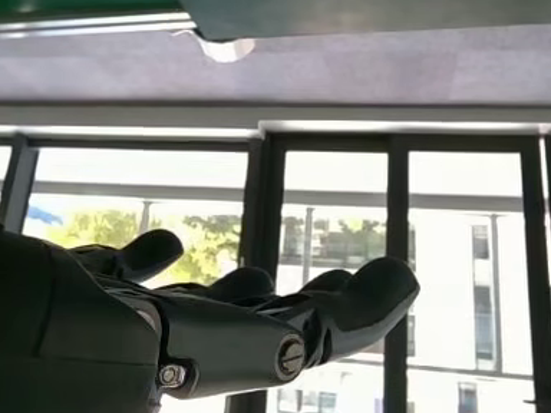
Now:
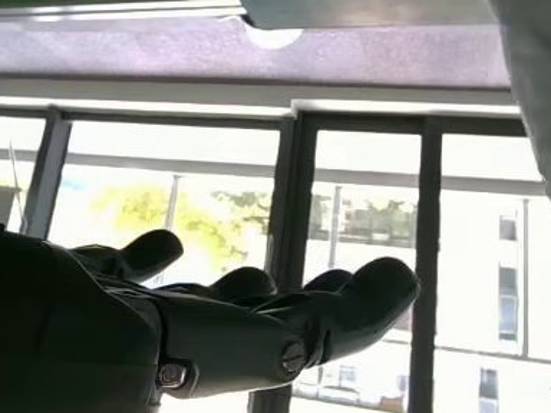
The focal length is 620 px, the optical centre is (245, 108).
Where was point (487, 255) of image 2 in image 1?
[461, 274]
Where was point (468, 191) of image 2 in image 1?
[438, 209]
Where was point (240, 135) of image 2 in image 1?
[208, 158]
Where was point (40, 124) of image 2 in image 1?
[6, 151]
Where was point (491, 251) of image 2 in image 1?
[465, 270]
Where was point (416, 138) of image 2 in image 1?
[383, 156]
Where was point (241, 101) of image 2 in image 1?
[209, 123]
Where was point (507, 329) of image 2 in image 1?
[483, 347]
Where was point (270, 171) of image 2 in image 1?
[239, 194]
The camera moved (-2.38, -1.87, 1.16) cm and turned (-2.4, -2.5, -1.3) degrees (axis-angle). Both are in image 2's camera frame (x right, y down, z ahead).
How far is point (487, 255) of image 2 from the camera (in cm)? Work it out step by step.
In image 1: (461, 274)
Lens distortion: small
With the camera's turn undone = (461, 274) rotated by (2.4, 2.5, 1.3) degrees = (486, 254)
Disparity in x = 486 - 487 = -1 px, too small to triangulate
Estimated depth ≈ 295.6 cm
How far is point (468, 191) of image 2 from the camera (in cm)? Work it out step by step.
In image 1: (438, 209)
Lens distortion: small
With the camera's turn undone = (438, 209) rotated by (2.4, 2.5, 1.3) degrees = (465, 188)
Disparity in x = 465 - 468 = -3 px, too small to triangulate
Estimated depth ≈ 305.0 cm
